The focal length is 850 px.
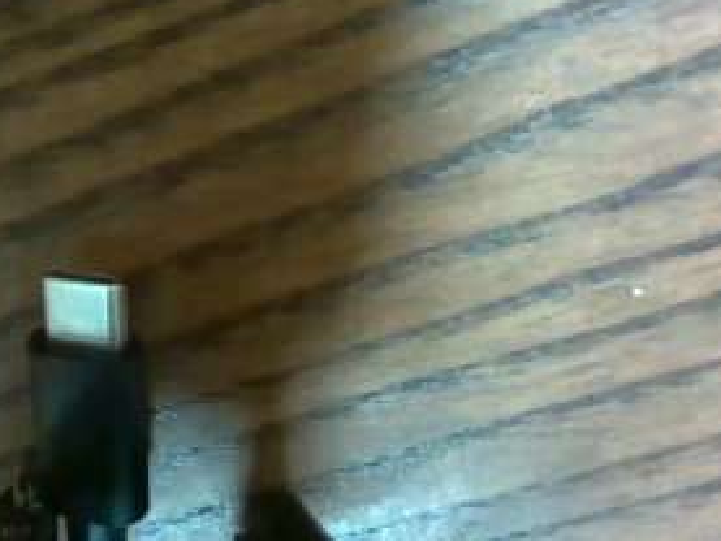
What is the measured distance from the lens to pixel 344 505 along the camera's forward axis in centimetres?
9.9

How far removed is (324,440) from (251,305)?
0.060 ft

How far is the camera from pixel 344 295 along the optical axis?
89 millimetres

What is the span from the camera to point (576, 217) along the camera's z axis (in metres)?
0.09

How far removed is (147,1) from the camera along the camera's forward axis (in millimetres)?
75

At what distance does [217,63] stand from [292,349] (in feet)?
0.10

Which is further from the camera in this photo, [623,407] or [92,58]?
[623,407]

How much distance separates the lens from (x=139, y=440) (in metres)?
0.09

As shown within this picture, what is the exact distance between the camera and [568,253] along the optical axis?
9.2cm

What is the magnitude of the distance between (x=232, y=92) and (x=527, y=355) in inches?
1.66

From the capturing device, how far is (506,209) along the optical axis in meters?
0.09

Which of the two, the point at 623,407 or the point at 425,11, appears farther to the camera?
the point at 623,407

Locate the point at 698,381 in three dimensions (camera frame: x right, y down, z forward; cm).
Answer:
(3.5, 1.2, 10.1)

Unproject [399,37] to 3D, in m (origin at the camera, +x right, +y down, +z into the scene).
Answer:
(0.003, -0.022, 0.081)

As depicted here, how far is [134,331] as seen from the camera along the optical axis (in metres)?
0.09

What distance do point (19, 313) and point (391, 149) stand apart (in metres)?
0.04

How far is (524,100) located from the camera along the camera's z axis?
8.5 centimetres

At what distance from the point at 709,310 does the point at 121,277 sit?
0.201 ft

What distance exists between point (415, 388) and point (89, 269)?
1.46 inches

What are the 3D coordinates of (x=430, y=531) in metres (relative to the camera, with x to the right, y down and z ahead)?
(0.007, 0.030, 0.102)
